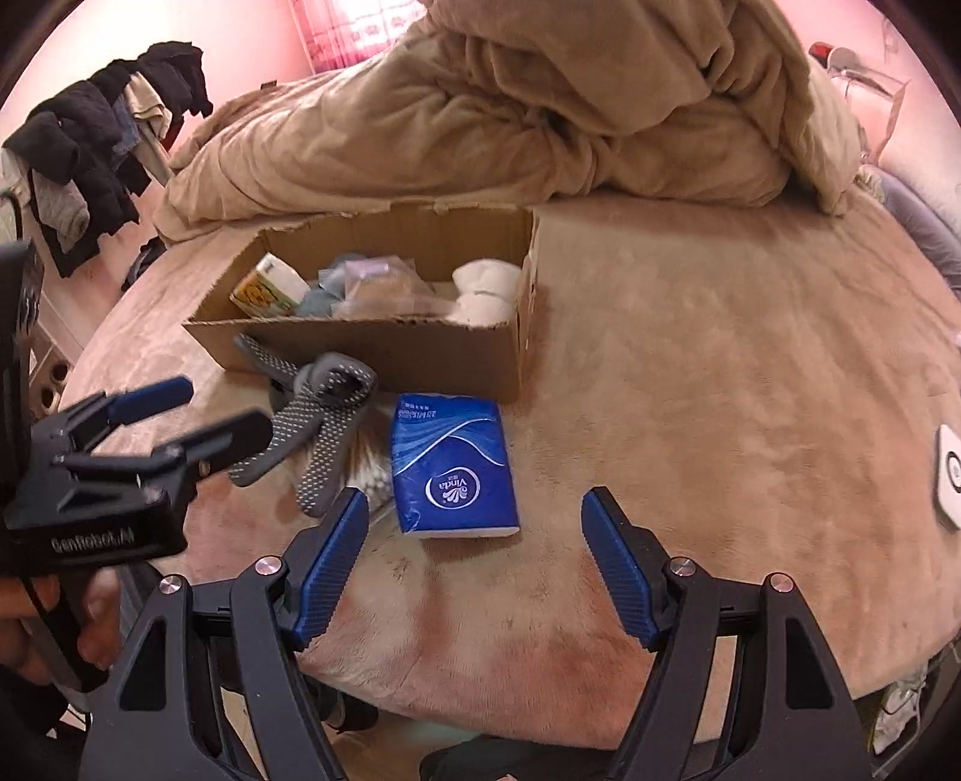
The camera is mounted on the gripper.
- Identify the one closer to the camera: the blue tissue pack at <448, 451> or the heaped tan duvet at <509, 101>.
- the blue tissue pack
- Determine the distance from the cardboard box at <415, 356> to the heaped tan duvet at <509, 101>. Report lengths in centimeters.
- 35.2cm
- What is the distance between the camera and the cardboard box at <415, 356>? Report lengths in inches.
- 7.6in
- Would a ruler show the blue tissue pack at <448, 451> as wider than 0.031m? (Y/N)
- Y
